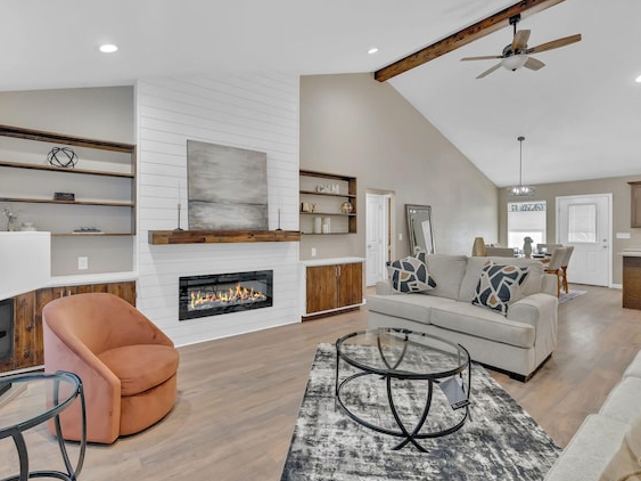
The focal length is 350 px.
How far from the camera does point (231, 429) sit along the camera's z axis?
2273mm

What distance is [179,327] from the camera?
3.89m

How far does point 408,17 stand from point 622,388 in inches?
145

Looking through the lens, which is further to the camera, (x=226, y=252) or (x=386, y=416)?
(x=226, y=252)

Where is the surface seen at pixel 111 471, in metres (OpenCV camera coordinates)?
(-1.11, 1.22, 1.85)

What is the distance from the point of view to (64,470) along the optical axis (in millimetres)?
1845

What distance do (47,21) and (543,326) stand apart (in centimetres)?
441

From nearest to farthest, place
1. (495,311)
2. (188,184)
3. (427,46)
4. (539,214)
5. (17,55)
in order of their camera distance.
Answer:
(17,55) → (495,311) → (188,184) → (427,46) → (539,214)

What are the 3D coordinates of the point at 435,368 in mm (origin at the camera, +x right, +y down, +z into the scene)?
(721, 805, 2243)

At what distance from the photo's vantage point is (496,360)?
10.2 feet

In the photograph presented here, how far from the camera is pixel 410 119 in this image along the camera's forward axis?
7.07 metres

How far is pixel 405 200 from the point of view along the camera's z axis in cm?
701

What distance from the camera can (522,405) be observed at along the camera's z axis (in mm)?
2594

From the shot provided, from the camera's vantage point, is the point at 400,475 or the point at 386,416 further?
the point at 386,416

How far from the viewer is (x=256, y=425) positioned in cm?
232

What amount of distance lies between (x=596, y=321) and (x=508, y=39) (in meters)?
4.13

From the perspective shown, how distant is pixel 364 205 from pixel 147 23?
427cm

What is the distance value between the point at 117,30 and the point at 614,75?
6266mm

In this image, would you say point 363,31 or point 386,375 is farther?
point 363,31

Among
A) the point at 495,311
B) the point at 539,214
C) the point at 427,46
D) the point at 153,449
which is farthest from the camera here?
the point at 539,214

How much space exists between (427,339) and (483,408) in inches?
24.1

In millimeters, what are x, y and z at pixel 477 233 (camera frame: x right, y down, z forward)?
(3938, -186, 8984)

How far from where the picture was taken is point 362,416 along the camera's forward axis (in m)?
2.14
